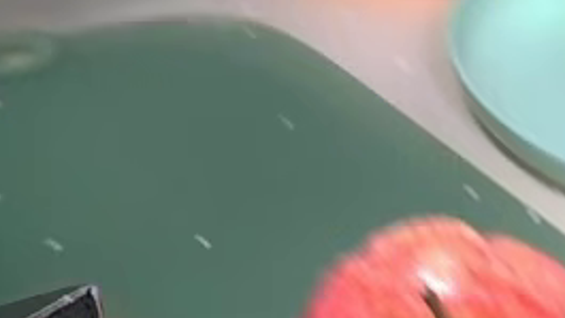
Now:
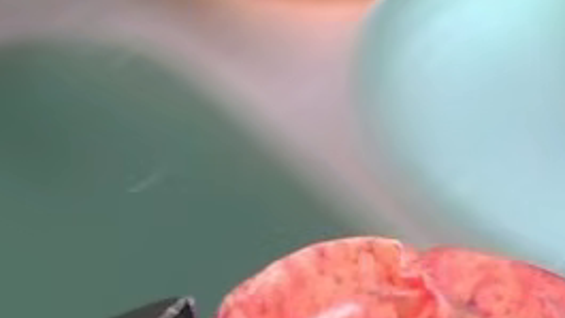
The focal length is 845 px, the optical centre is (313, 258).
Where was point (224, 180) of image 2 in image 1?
[343, 125]
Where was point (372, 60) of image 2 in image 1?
[453, 39]
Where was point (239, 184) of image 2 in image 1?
[355, 128]
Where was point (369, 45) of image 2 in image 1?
[451, 27]
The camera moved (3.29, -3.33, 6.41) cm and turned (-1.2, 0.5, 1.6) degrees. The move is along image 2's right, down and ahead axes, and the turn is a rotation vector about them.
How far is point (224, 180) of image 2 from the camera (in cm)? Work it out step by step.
Match in image 1: (343, 125)
Lens distortion: small
Without the rotation = (343, 125) rotated by (1.2, -0.5, -1.6) degrees = (332, 106)
Shift in x = 332 − 224 = 108 px
Pixels from centre = 332 − 313 = 19 px
Depth = (focal length × move right − pixels from centre × move ahead) / shift = (845 × 3.29 − 19 × 6.41) / 108 = (2780.05 − 121.79) / 108 = 2658.26 / 108 = 24.6 cm
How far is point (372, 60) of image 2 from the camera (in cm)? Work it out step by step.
Match in image 1: (453, 39)
Lens distortion: small
Without the rotation = (453, 39) rotated by (1.2, -0.5, -1.6) degrees = (440, 17)
Shift in x = 440 − 372 = 68 px
Pixels from centre = 440 − 313 = 127 px
Depth = (focal length × move right − pixels from centre × move ahead) / shift = (845 × 3.29 − 127 × 6.41) / 68 = (2780.05 − 814.07) / 68 = 1965.98 / 68 = 28.9 cm
